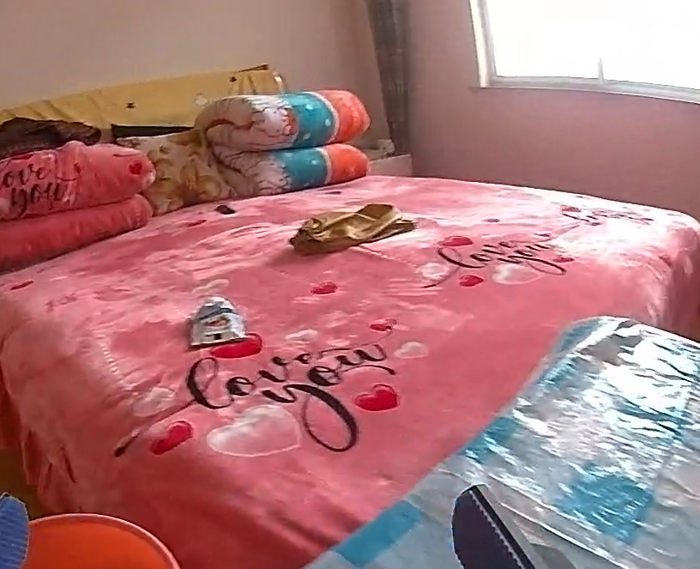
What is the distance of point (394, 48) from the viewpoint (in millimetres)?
3037

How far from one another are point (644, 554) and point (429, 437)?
30.4cm

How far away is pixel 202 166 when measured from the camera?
2.088 m

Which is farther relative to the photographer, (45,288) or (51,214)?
(51,214)

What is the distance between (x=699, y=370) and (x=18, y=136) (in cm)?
193.4

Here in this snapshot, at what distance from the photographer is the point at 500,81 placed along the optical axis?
2.826 m

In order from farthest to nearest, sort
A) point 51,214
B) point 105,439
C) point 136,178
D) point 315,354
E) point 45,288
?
point 136,178 > point 51,214 > point 45,288 > point 315,354 > point 105,439

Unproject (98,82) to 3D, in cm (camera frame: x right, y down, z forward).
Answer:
(-109.7, -96.2, 210.6)

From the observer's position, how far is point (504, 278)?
95.1cm

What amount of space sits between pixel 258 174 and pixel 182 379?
1.517m

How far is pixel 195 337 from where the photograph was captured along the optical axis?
820mm

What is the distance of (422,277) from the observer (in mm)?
1005

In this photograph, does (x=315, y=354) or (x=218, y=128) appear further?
(x=218, y=128)

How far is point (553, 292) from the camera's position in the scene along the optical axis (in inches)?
34.13

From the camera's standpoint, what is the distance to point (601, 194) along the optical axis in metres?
2.597

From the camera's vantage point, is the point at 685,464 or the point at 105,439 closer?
the point at 685,464

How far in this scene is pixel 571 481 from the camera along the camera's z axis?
0.306m

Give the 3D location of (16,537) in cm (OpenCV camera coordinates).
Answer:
(-7.0, 5.4, 8.7)

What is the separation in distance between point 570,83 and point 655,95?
0.485 metres

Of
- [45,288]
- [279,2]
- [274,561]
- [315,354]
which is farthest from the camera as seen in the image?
[279,2]

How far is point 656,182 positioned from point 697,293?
4.277 feet

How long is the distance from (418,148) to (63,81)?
2.119 metres

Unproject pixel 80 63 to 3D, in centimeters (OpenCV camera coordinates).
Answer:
(-115.6, -104.7, 202.4)
